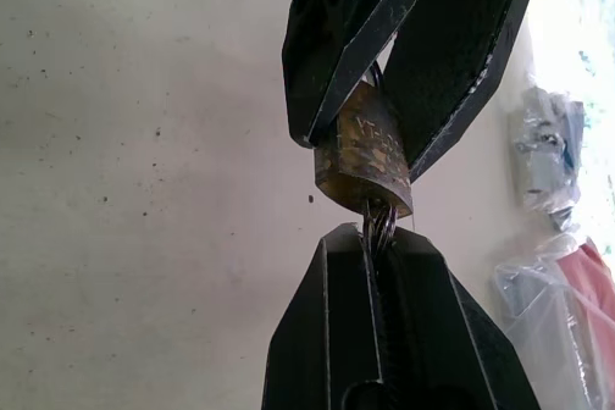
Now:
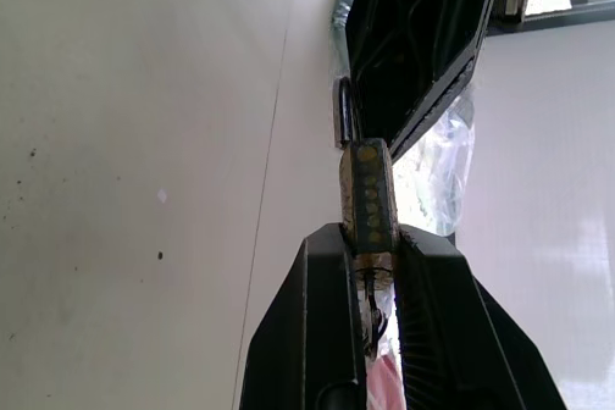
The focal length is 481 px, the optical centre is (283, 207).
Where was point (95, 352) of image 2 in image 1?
[271, 312]
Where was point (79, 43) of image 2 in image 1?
[168, 5]
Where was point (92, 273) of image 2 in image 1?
[247, 238]
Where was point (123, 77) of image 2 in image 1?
[222, 26]
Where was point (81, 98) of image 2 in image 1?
[186, 63]
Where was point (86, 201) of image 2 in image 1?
[221, 169]
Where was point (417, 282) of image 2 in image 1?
on the gripper
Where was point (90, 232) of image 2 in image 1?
[235, 198]
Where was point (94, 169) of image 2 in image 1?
[220, 132]
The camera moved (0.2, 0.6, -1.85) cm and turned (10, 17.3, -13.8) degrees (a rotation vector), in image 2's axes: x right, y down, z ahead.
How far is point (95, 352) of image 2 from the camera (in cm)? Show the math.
Match in image 1: (271, 312)
Lens distortion: small
Corrected for the turn = (271, 312) rotated by (-10, -17.3, 13.8) degrees = (76, 389)
Shift in y = 389 - 352 = 37 px
Pixels from centre = 389 - 207 = 182 px
Depth = (focal length * move down - pixels from centre * move ahead) / shift = (481 * 0.6 - 182 * (-1.85)) / 37 = (288.6 - (-336.7)) / 37 = 625.3 / 37 = 16.9 cm
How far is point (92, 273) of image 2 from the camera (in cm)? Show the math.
Match in image 1: (247, 238)
Lens distortion: small
Corrected for the turn = (247, 238) rotated by (-10, -17.3, 13.8) degrees = (73, 300)
Shift in y = 300 - 273 = 27 px
Pixels from centre = 300 - 207 = 93 px
Depth = (focal length * move down - pixels from centre * move ahead) / shift = (481 * 0.6 - 93 * (-1.85)) / 27 = (288.6 - (-172.05)) / 27 = 460.65 / 27 = 17.1 cm
